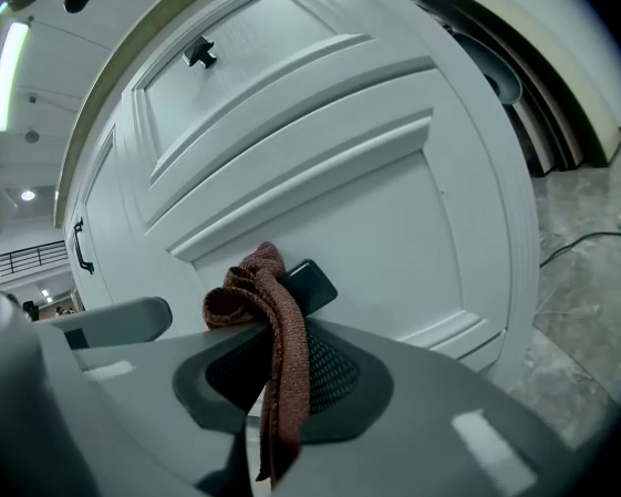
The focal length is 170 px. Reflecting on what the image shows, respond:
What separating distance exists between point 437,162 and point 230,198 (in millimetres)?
139

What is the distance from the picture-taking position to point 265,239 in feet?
0.37

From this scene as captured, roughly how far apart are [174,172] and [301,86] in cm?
12.1

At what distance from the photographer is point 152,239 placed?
12.4 cm

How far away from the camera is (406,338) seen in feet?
0.39

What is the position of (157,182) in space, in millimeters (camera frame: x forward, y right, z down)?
(110, -140, -60)

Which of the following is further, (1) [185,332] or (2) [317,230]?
(1) [185,332]

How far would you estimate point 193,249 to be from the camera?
0.12m

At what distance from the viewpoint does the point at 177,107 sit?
0.10 m

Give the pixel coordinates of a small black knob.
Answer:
[199,52]

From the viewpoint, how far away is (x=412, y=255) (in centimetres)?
10.4

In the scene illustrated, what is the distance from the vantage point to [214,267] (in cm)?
12.5

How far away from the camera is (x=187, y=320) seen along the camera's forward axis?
0.14 m

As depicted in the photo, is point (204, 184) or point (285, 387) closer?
point (285, 387)

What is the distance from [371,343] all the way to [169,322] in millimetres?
120

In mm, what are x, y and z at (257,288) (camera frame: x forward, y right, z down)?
(93, -31, 24)

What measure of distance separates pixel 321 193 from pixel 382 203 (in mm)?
39

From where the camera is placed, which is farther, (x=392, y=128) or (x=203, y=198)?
(x=203, y=198)

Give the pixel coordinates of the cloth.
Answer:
(292,360)
